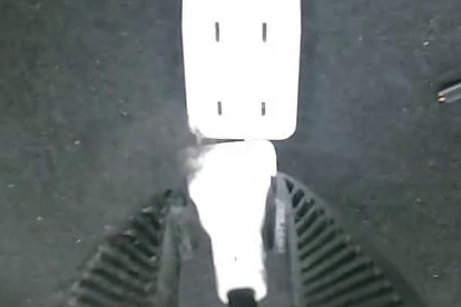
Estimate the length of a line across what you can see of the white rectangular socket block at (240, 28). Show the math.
Physical span ≈ 3.0 cm
Opposite edges: (182, 28), (300, 28)
Span in the image = 300 - 182 = 118 px
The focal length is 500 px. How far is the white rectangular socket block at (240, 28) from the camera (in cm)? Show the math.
Distance from the camera = focal length * physical span / span in the image = 500 * 3.0 / 118 = 12.7 cm
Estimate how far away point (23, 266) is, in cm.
18.8
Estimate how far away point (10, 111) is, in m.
0.159
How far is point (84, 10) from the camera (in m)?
0.143
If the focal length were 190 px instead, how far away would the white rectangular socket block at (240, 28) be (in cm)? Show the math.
Distance from the camera = focal length * physical span / span in the image = 190 * 3.0 / 118 = 4.8 cm
